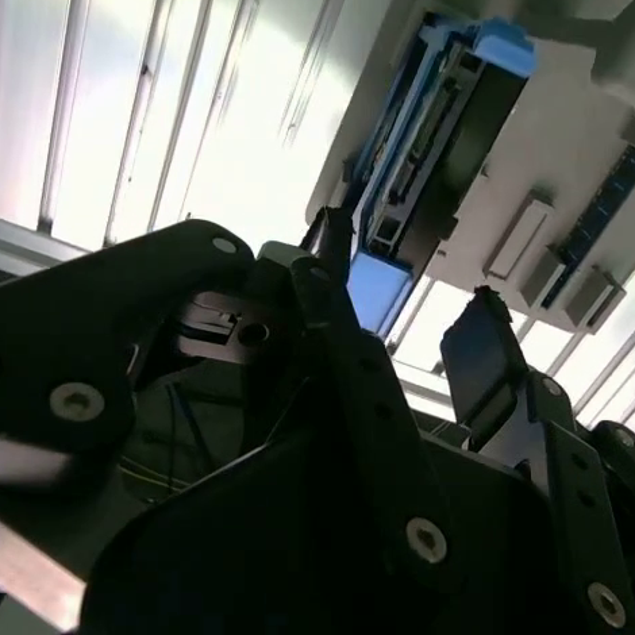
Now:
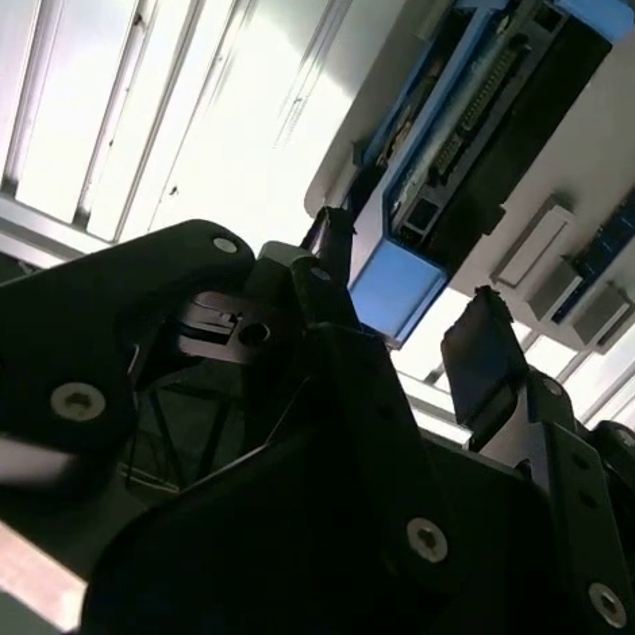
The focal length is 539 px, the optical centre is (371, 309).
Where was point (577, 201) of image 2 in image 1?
[556, 195]
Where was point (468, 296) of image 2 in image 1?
[467, 294]
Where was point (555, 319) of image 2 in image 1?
[545, 305]
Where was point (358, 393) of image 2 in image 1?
on the gripper
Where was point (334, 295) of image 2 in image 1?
on the gripper
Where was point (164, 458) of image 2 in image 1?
[202, 465]
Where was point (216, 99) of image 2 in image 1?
[219, 132]
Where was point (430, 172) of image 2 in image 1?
[390, 194]
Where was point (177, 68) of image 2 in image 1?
[182, 108]
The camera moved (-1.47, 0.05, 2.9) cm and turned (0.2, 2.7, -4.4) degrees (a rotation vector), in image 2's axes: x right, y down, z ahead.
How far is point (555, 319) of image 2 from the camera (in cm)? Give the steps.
In image 1: (545, 305)
Lens distortion: small
Corrected for the turn = (545, 305) rotated by (-0.2, -2.7, 4.4) degrees = (517, 319)
Shift in x = 517 - 555 = -38 px
Pixels from centre = 517 - 371 = 146 px
Depth = (focal length × move right - pixels from centre × move ahead) / shift = (539 × (-1.47) - 146 × 2.9) / (-38) = (-792.33 - 423.4) / (-38) = -1215.73 / (-38) = 32.0 cm
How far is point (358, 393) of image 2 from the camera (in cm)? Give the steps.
In image 1: it moves with the camera, so can't triangulate
Depth by eye ≈ 8.1 cm
